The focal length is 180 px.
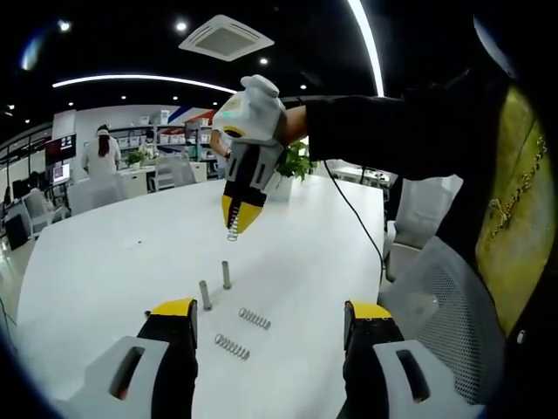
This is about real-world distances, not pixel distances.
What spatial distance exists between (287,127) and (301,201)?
0.74m

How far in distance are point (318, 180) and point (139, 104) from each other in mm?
5098

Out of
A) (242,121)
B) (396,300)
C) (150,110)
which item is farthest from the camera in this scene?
(150,110)

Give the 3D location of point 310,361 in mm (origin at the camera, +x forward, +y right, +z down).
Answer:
(189, 48, 193)

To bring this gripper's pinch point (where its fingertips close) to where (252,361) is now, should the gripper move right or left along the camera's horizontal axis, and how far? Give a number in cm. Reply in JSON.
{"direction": "left", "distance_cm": 3.3}

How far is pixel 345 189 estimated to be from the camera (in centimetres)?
136.5

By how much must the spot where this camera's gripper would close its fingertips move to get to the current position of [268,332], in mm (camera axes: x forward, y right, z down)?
(123, -12, 112)

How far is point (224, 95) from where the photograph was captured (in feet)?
15.18

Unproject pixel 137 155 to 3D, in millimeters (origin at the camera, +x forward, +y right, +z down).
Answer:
(2574, -2541, -1141)

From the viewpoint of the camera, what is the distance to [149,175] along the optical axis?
248.4cm

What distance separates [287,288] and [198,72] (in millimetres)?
4605

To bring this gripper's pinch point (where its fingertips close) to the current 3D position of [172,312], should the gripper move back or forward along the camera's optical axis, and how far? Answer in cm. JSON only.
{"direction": "back", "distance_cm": 3.6}

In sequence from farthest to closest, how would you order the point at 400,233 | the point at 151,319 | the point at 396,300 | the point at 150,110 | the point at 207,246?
the point at 150,110 > the point at 400,233 > the point at 207,246 > the point at 396,300 > the point at 151,319

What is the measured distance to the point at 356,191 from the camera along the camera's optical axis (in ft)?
4.42

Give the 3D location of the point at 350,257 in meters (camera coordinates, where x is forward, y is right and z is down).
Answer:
(0.453, 0.201, 0.104)

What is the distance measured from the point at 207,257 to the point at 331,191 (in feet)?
3.50

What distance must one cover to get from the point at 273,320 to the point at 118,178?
1326 mm

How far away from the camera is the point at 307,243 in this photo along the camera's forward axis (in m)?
0.52

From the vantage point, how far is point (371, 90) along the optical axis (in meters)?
3.05

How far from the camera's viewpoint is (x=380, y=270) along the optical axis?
0.39m

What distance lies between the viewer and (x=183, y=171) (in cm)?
224.9

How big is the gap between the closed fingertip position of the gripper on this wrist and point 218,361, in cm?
16.4

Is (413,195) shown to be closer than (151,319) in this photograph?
No

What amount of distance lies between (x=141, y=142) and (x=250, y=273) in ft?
17.48

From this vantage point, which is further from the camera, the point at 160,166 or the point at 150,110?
the point at 150,110

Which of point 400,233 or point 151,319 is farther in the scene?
point 400,233

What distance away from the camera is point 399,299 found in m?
0.25
